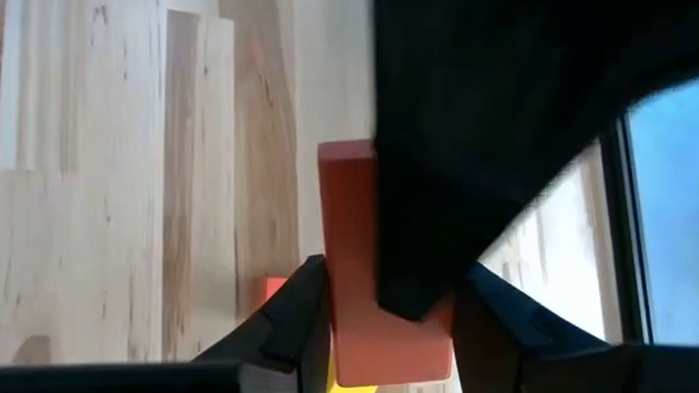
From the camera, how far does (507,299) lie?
0.261 ft

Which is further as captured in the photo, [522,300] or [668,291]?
[668,291]

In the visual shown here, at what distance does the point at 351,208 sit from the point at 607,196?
1.407ft

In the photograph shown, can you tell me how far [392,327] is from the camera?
0.321 feet

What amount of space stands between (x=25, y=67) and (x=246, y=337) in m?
0.272

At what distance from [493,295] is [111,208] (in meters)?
0.246

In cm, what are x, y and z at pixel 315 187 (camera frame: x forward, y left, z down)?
(31.0, 2.4, -0.7)

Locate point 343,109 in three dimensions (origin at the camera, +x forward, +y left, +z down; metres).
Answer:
(0.328, 0.005, -0.066)

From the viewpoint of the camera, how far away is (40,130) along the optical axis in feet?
0.810

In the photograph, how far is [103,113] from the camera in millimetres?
261

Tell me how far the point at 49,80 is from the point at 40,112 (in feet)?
0.067

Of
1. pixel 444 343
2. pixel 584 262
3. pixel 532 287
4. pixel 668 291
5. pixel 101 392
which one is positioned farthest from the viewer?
pixel 668 291

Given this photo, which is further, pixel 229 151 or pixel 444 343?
pixel 229 151

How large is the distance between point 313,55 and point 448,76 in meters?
0.281

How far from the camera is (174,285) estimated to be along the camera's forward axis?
0.865ft

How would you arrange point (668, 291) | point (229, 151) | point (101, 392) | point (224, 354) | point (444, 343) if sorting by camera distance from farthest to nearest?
point (668, 291)
point (229, 151)
point (444, 343)
point (224, 354)
point (101, 392)

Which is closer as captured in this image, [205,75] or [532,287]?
[205,75]

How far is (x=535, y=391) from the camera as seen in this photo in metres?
0.060

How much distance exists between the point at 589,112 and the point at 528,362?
3.6cm

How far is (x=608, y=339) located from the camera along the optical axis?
1.322 ft

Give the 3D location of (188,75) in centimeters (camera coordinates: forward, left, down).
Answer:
(28.5, 10.8, -8.1)

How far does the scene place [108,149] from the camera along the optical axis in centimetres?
26.0

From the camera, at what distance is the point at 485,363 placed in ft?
0.250
